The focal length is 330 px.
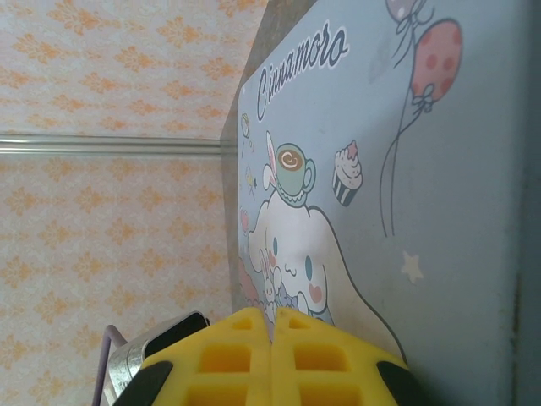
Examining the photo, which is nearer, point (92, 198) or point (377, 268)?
point (377, 268)

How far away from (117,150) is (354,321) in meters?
0.751

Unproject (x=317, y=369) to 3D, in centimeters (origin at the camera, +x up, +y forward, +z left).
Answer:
(-3.8, 7.4, -1.0)

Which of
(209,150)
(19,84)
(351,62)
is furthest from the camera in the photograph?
(209,150)

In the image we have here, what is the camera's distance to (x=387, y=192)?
7.2 centimetres

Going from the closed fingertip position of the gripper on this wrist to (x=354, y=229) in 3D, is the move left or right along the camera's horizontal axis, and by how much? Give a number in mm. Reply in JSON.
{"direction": "right", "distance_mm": 20}

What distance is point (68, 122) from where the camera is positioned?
0.645 metres

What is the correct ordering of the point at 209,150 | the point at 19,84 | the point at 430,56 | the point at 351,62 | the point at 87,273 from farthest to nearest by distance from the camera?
1. the point at 209,150
2. the point at 87,273
3. the point at 19,84
4. the point at 351,62
5. the point at 430,56

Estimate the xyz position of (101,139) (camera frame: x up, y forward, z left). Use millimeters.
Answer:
(131, 713, 374)

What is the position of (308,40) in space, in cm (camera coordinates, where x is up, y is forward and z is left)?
(5.1, 10.5, -1.1)

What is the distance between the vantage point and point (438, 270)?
2.37 inches

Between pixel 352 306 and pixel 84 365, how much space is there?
727 millimetres

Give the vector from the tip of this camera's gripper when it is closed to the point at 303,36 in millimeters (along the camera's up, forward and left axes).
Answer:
(89, 15, -9)

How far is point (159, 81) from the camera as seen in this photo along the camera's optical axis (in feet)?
1.798

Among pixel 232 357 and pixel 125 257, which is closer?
pixel 232 357

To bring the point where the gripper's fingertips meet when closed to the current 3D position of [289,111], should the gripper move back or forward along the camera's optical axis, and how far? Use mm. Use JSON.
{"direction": "forward", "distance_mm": 25}

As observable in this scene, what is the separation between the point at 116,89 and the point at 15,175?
1.050 feet

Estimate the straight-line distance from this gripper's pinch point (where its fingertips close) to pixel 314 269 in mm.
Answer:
22

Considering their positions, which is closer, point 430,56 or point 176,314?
point 430,56

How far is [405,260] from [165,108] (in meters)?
0.638

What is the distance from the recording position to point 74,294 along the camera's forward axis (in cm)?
65.4

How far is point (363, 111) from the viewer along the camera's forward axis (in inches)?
3.08

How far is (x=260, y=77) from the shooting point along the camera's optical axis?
0.148 meters

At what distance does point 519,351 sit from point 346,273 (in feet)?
0.141

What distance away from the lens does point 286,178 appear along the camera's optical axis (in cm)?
12.2

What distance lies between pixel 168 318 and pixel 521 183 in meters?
0.740

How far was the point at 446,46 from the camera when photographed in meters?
0.057
